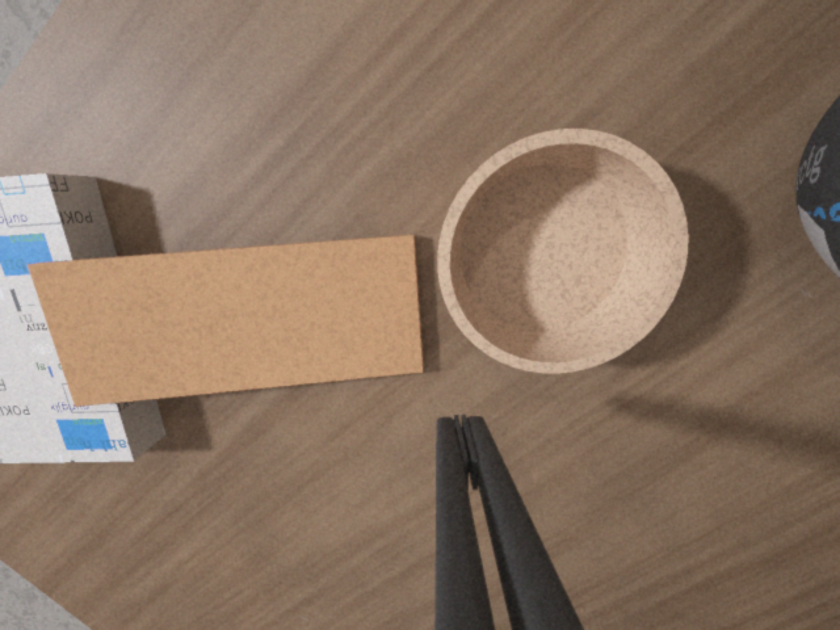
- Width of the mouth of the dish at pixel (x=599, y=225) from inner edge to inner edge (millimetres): 72
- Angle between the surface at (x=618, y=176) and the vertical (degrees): 11
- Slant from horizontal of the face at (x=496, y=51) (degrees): 0
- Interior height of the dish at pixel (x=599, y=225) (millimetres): 25
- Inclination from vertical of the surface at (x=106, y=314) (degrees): 81
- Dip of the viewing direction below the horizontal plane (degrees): 73
